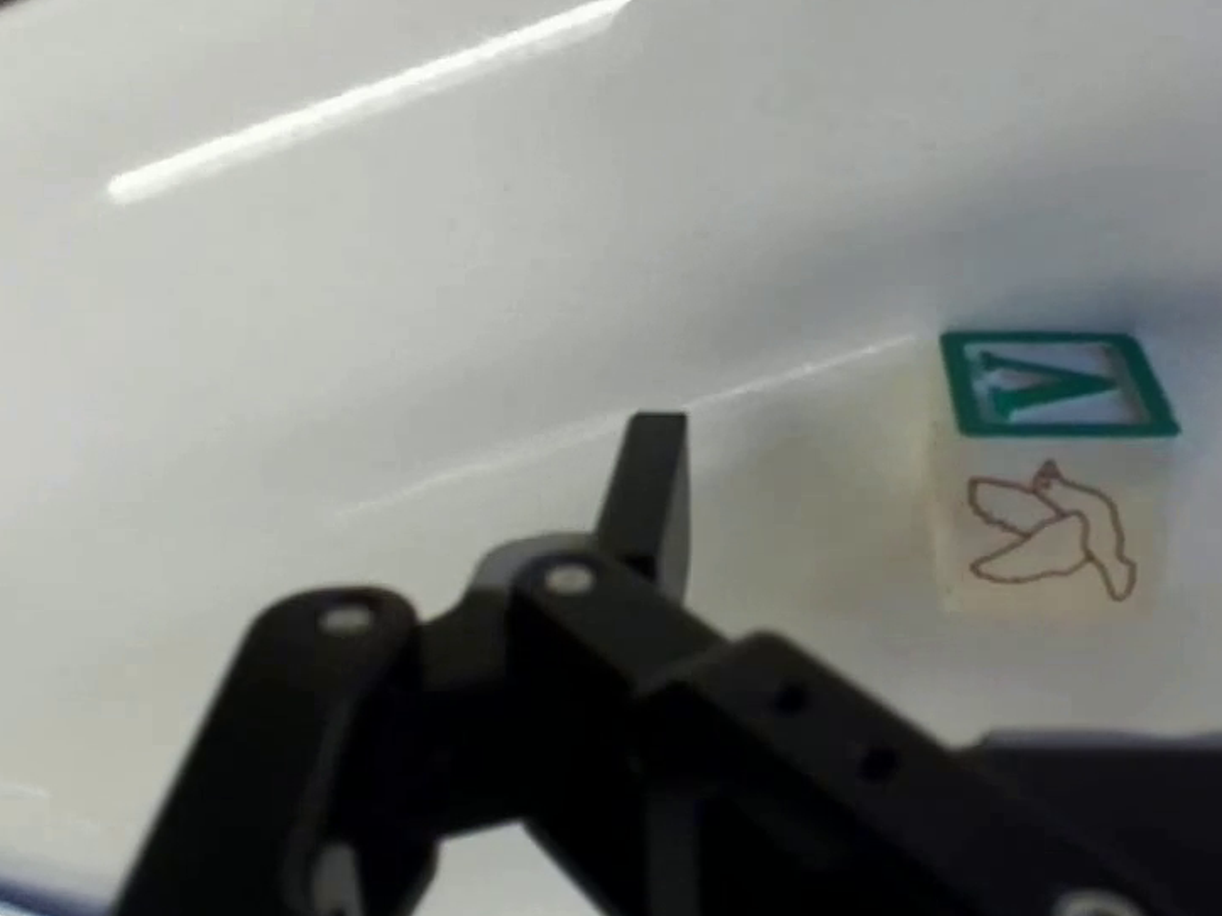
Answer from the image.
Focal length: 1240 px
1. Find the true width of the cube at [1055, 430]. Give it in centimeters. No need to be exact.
Something like 3 cm.
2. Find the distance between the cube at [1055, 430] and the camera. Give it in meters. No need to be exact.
The camera is 0.16 m from the cube at [1055, 430].
